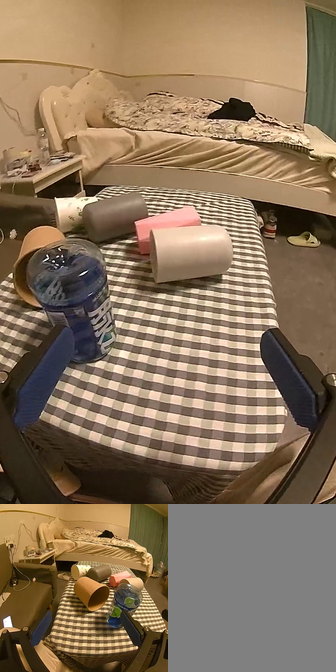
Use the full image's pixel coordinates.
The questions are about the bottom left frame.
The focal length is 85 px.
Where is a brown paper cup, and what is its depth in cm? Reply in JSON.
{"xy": [91, 593], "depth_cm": 21.0}
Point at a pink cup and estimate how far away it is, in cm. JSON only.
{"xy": [119, 578], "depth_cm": 34.0}
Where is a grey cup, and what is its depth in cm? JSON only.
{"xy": [99, 574], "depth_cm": 34.5}
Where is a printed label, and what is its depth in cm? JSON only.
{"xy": [124, 606], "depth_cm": 16.1}
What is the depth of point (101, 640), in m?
0.18
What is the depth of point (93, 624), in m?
0.21
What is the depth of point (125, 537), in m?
2.25
